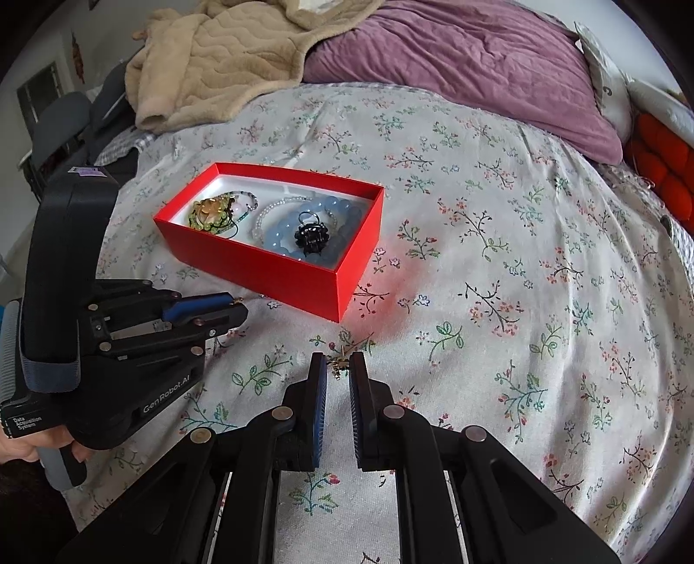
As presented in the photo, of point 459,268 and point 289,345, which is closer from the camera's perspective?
point 289,345

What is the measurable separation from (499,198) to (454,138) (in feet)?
0.39

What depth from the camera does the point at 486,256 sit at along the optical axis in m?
0.21

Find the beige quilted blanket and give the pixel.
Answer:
(226, 57)

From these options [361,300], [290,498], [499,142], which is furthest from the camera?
[499,142]

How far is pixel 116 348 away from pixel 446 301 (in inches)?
8.26

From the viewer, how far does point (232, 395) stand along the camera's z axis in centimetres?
16.2

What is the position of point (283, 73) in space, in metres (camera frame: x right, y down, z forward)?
(-0.136, -0.539, 0.481)

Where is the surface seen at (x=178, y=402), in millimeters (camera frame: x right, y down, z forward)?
(-116, 79, 155)

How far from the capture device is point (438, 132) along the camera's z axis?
30.2 cm

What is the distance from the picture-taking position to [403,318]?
0.580ft

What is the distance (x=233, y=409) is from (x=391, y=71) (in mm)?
656

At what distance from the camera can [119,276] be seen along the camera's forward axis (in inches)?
8.87

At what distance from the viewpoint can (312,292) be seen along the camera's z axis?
0.17 m

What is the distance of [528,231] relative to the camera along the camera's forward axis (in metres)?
0.22

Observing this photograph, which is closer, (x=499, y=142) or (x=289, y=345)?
(x=289, y=345)

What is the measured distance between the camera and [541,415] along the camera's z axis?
0.419 feet

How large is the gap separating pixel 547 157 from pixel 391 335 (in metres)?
0.36
